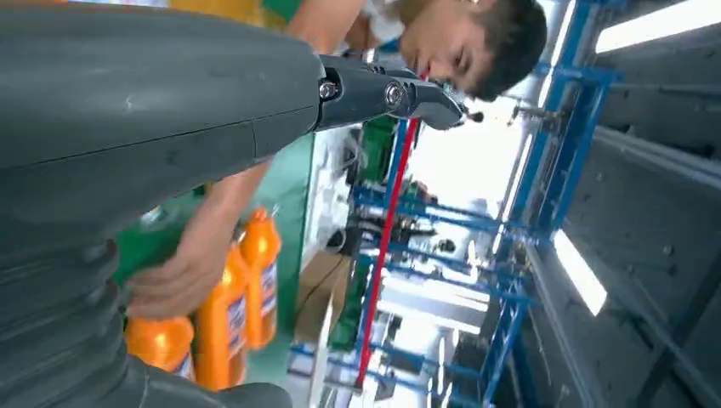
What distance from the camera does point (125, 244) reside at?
15.68 inches

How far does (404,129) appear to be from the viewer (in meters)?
2.588

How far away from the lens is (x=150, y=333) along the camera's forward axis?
33.9 centimetres

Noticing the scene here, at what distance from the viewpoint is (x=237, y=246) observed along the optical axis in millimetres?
545
